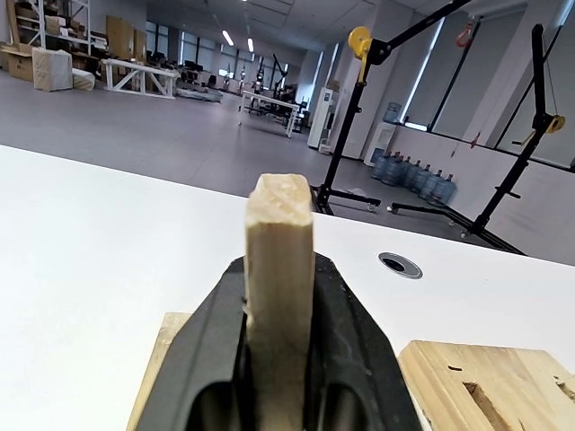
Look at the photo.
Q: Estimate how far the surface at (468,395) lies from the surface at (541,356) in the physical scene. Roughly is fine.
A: 0.11 m.
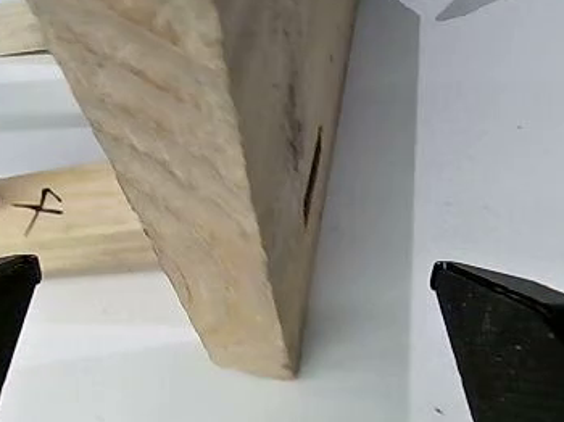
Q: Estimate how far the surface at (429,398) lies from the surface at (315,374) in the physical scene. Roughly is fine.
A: 0.03 m.
